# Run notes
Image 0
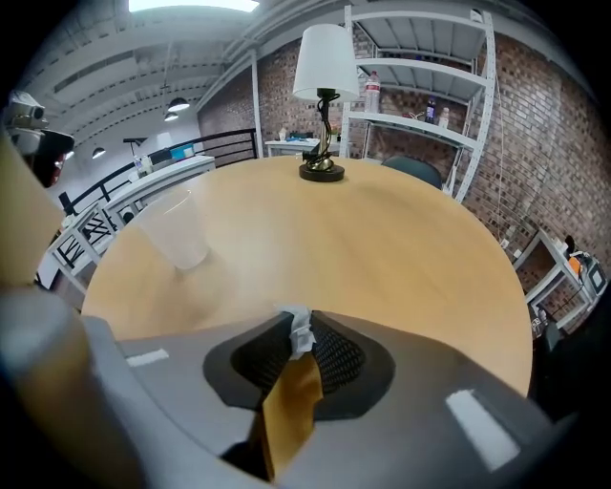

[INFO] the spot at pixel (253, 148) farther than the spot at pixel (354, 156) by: 1055 mm.
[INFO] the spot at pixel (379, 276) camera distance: 145 mm.
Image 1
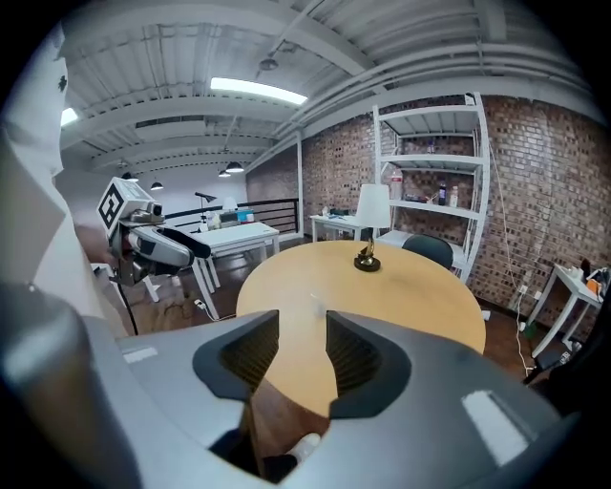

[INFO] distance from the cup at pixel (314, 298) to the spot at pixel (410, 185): 2043 mm.
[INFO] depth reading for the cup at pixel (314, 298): 493 mm.
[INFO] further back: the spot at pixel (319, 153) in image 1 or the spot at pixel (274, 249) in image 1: The spot at pixel (319, 153) in image 1.
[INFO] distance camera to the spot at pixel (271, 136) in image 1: 3433 mm.
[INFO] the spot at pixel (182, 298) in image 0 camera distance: 122 mm.
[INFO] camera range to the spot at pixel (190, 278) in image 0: 141 mm.
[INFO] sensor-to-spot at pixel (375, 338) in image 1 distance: 64 mm.
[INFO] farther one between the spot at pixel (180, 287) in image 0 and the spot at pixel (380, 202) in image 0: The spot at pixel (380, 202) in image 0.
